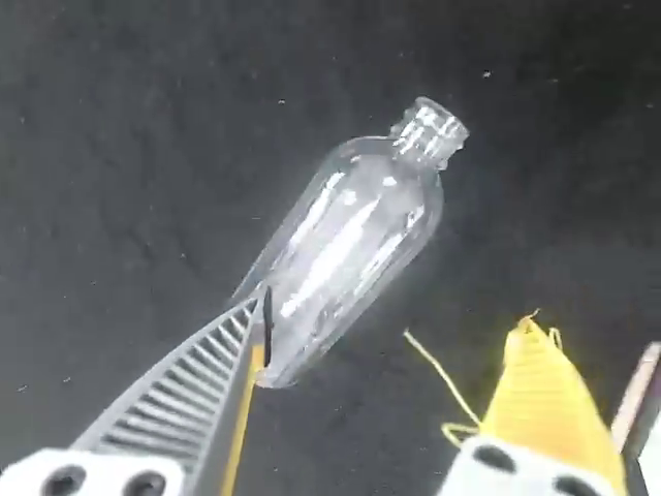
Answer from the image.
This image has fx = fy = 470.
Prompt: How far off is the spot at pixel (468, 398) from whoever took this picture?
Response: It's roughly 0.191m from the lens.

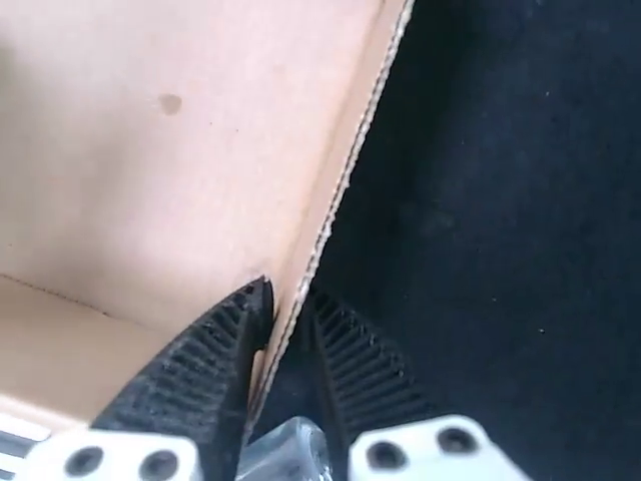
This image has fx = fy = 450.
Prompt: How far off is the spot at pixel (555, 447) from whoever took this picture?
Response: It's roughly 0.149m from the lens.

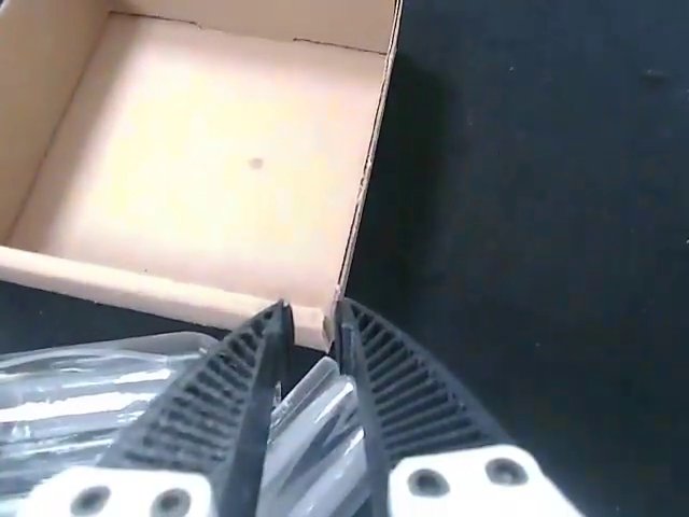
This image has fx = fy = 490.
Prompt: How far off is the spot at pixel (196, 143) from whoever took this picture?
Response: It's roughly 0.228m from the lens.

